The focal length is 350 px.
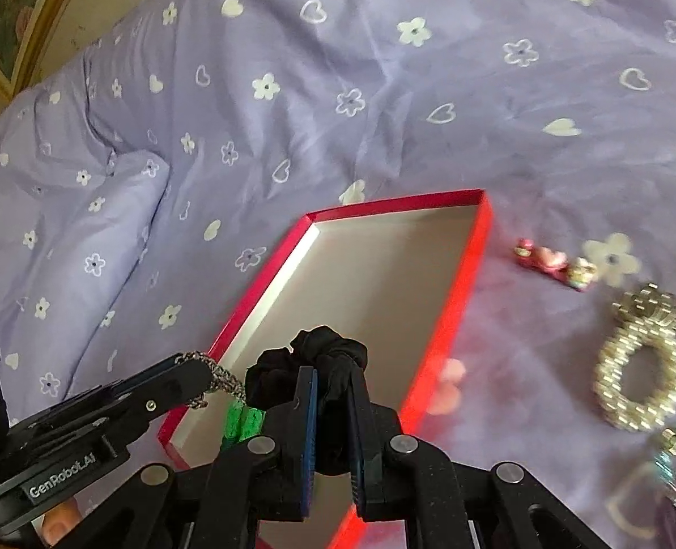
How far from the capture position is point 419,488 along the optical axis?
2.39 inches

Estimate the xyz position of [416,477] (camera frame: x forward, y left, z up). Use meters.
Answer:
(0.064, -0.017, -0.043)

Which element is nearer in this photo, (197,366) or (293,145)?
(197,366)

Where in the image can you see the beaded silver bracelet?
(643, 363)

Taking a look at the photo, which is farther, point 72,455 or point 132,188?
point 132,188

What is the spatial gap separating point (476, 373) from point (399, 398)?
5.0cm

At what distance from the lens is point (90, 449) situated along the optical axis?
0.094 meters

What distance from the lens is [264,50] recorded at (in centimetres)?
44.3

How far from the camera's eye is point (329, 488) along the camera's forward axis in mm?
182

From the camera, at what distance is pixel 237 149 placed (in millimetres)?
549

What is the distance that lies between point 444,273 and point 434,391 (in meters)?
0.092

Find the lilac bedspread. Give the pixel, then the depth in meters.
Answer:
(377, 85), 0.426 meters

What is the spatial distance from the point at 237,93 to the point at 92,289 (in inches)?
17.35

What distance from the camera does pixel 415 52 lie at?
0.385 m

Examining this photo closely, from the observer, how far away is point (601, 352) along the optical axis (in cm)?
14.4

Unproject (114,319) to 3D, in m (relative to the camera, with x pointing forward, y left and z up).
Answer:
(0.536, 0.404, -0.078)

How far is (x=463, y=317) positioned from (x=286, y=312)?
174 mm

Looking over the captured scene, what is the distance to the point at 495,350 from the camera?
190 mm

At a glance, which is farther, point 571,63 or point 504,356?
point 571,63

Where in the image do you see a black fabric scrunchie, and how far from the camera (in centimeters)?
[328, 346], 14.3 centimeters
